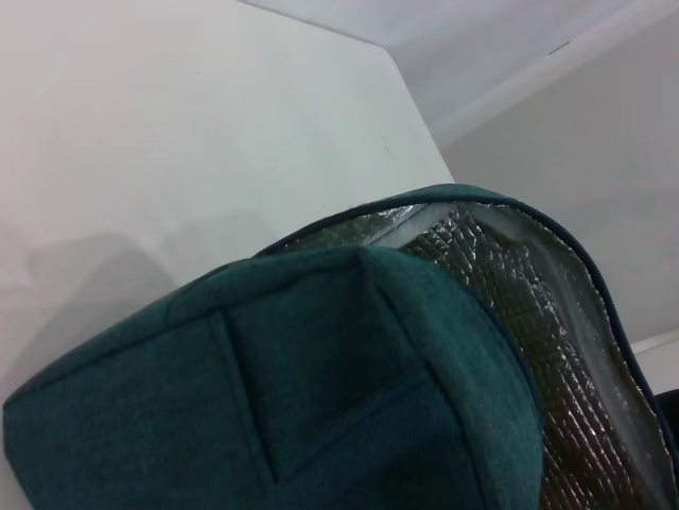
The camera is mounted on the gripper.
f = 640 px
Let me know the depth of the surface at (192, 109). Report lengths in mm.
=> 435 mm
Is the surface at (231, 197) in excess of 190 mm from the lens? Reply YES or NO.
=> YES
In this picture, how far from the camera is the surface at (595, 180) (mm)?
=> 1370 mm
At what distance from the camera does the surface at (65, 487) appear (mm)?
=> 227 mm
Please identify which of the surface at (599, 197) and the surface at (77, 46) is nearest the camera.
=> The surface at (77, 46)
How far back from the lens is the surface at (367, 199) (mm)?
=> 598 mm
